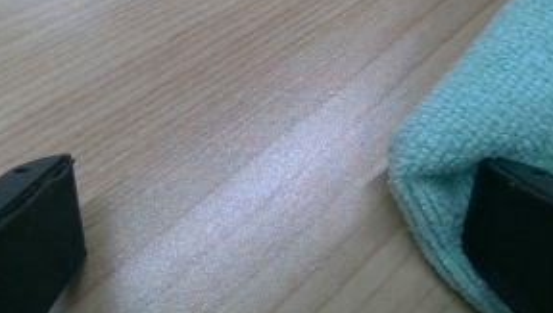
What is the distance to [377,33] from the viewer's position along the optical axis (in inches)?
5.19

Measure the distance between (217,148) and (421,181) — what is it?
5.0 centimetres

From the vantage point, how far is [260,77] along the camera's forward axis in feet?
0.39

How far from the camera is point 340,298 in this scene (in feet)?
0.31

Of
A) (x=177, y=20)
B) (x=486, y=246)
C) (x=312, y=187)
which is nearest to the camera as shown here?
(x=486, y=246)

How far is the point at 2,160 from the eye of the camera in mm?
101

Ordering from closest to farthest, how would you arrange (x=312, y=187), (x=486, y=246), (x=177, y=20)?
(x=486, y=246), (x=312, y=187), (x=177, y=20)

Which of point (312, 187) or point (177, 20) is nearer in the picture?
point (312, 187)

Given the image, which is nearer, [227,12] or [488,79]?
[488,79]

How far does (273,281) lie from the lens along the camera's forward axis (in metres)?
0.10

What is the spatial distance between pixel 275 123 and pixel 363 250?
4.0 centimetres

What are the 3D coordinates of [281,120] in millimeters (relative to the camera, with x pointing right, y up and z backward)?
(1, 10, -114)

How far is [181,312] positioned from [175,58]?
70 millimetres

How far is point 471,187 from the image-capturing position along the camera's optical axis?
0.09 meters

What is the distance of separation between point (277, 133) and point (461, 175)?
0.149 feet

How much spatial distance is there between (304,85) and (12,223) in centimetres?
8.2

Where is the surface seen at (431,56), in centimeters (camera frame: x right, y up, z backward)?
(4.6, 3.0, -13.0)

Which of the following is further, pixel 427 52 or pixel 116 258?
pixel 427 52

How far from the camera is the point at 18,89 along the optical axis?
11.1 cm

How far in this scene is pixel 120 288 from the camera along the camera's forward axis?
90mm

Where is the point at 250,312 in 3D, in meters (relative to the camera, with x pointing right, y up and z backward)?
(-0.006, -0.035, -0.091)

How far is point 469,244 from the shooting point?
0.09 meters

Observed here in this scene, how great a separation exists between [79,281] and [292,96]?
2.84 inches
